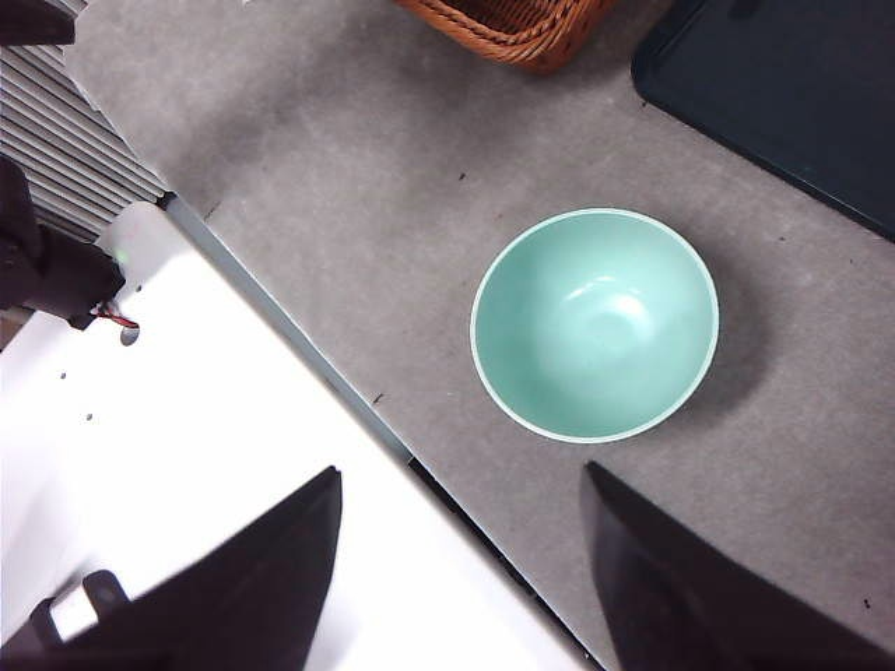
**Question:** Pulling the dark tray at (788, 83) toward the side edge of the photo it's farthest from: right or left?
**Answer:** Left.

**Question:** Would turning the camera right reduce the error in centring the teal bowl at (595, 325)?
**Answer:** Yes.

